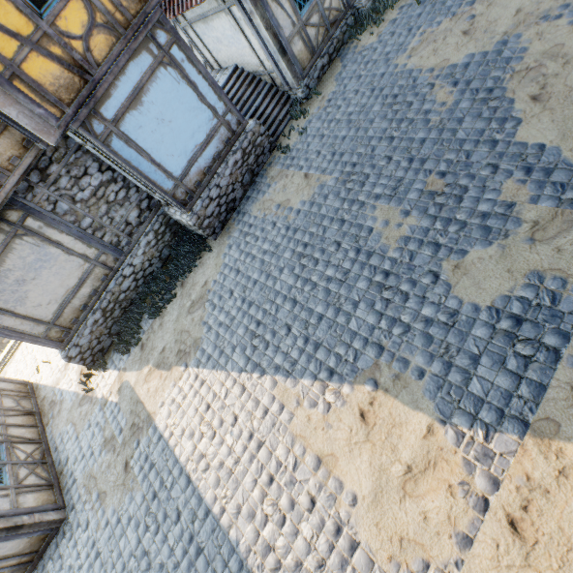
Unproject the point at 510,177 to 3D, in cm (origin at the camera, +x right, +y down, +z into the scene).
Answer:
(369, -180, 510)

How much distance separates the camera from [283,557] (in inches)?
184

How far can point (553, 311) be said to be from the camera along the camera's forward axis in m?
4.13

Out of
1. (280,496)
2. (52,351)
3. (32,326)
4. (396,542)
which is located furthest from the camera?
(52,351)

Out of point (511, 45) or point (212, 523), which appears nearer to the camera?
point (212, 523)

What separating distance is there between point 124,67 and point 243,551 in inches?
356

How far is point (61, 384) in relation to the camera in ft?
32.6

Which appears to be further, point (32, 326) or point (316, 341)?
point (32, 326)

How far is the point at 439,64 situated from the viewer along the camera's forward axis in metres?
6.90

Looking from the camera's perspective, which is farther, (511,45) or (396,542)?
(511,45)

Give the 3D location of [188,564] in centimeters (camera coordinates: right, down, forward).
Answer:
(-168, 473, 538)

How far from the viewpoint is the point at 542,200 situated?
4.71 m

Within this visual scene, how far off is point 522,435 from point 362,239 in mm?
3826

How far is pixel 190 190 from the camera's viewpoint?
789 centimetres

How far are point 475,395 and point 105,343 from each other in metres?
9.34

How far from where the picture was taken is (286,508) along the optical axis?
16.1 feet

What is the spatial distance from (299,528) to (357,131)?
26.3 feet

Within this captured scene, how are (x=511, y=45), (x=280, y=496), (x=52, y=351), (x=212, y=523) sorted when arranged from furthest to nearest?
(x=52, y=351) > (x=511, y=45) > (x=212, y=523) > (x=280, y=496)

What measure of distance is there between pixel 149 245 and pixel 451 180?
7.87 meters

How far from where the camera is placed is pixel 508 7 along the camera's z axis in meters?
6.53

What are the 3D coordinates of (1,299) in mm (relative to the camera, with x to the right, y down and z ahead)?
(-6767, 297, 7296)

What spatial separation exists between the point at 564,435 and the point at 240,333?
5333 millimetres

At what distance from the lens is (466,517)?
150 inches
